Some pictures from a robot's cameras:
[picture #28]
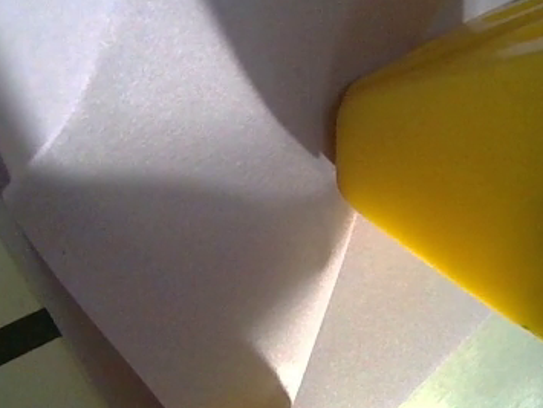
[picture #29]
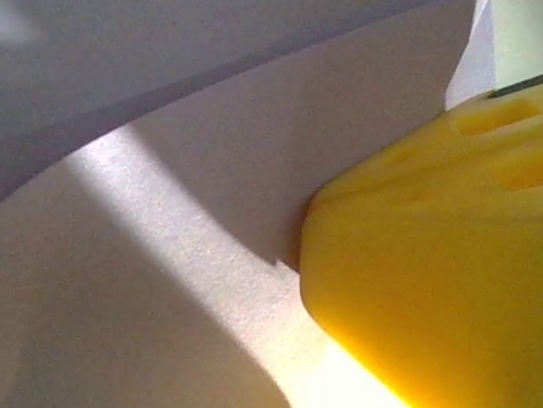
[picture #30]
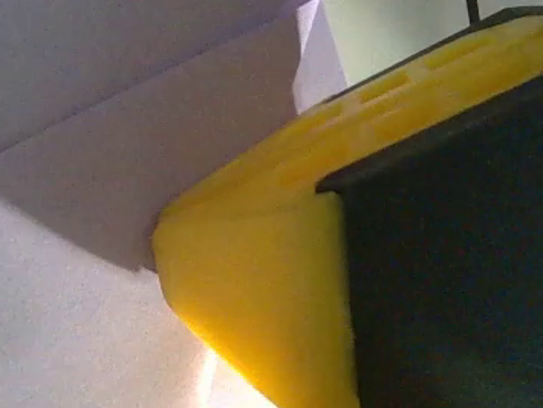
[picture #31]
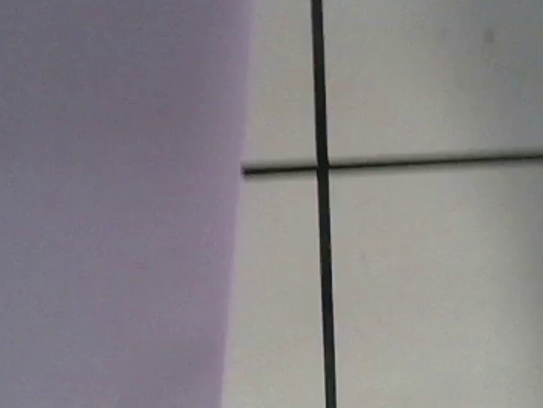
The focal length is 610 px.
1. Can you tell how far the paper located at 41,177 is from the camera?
16cm
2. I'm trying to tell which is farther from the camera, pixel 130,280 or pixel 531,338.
pixel 531,338
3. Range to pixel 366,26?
19cm
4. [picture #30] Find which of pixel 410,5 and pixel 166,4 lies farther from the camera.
pixel 410,5
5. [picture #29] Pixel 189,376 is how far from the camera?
8cm
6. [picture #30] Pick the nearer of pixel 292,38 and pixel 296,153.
pixel 296,153
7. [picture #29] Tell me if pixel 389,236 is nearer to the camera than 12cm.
yep
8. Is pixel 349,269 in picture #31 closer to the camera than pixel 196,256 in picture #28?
nope
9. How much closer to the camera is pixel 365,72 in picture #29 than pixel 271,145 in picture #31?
10cm
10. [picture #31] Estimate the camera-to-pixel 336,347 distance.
19cm
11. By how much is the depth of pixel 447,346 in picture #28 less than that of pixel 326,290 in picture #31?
8cm
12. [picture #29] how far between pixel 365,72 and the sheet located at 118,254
4cm
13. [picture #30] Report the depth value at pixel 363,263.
6cm
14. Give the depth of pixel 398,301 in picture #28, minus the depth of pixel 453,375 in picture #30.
4cm
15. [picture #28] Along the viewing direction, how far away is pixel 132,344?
7cm
